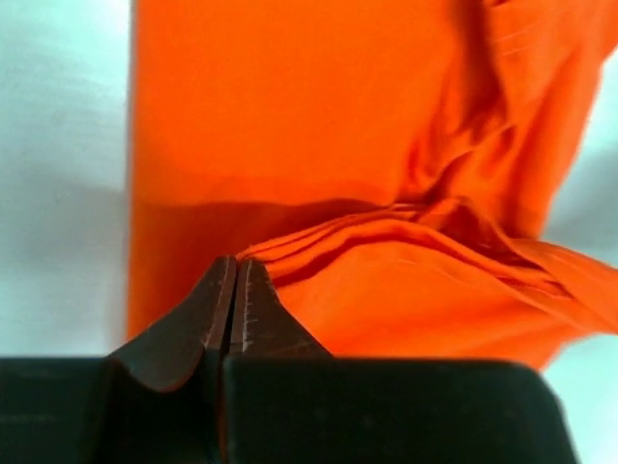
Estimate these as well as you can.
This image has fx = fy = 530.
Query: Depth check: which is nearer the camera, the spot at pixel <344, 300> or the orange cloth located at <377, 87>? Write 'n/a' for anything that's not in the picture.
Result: Closer: the orange cloth located at <377, 87>
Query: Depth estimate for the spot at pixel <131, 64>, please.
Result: Looks like 15.5 cm.
